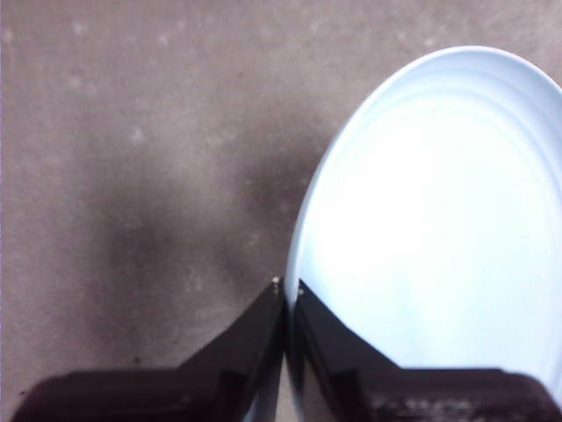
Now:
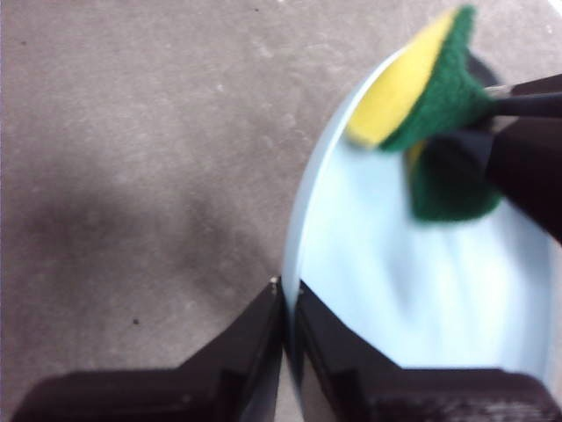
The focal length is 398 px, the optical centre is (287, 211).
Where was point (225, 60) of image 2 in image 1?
hidden
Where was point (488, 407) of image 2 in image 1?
on the gripper
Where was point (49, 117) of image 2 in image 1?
[256, 132]
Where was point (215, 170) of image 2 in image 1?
hidden
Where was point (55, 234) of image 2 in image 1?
[260, 217]
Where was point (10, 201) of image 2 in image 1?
[232, 190]
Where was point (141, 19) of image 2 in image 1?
[319, 62]
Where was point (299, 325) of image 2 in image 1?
on the gripper
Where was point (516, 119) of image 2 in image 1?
out of view
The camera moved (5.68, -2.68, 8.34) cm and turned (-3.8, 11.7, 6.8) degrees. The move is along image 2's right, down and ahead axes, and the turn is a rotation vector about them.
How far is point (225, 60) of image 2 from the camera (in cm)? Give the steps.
Same point in image 1: hidden, so can't triangulate
Depth by eye ≈ 39.7 cm
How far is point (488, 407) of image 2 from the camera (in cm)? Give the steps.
Same point in image 1: it moves with the camera, so can't triangulate
Depth by eye ≈ 5.2 cm
